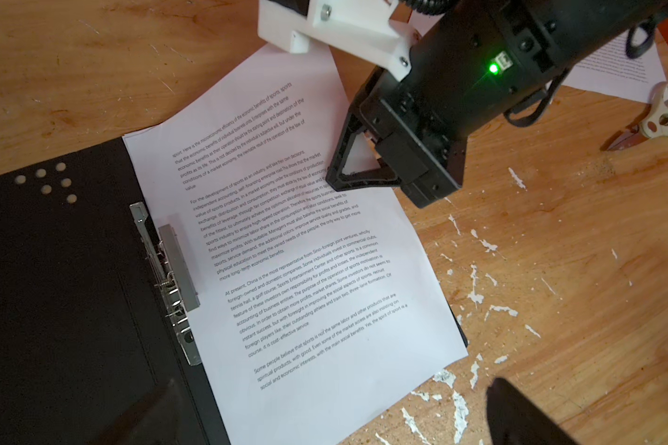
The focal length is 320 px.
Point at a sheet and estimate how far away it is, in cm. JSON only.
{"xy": [322, 322], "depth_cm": 28.2}
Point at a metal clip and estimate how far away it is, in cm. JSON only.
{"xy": [179, 295], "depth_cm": 26.1}
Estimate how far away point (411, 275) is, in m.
0.309
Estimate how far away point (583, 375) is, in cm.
31.7
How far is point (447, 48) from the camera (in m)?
0.176
